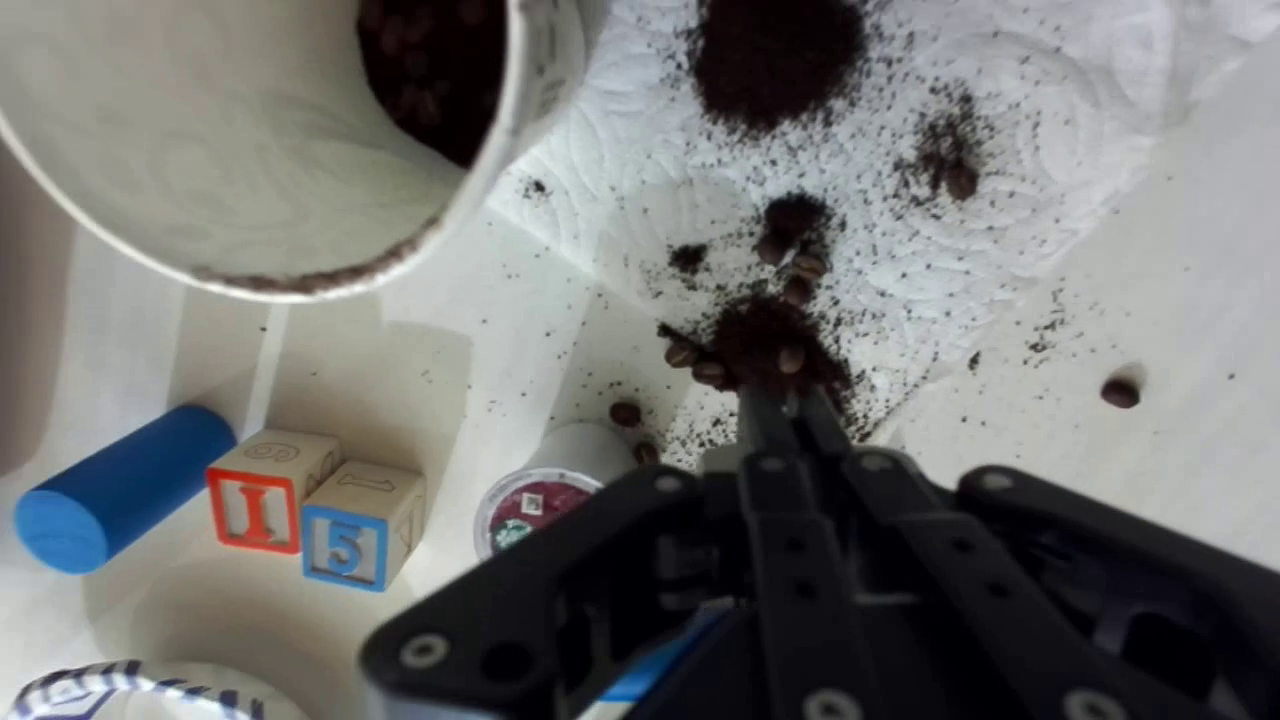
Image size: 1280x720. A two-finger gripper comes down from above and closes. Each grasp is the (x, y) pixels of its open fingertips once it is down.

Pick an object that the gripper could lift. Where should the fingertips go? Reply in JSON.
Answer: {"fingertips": [[321, 414], [412, 571]]}

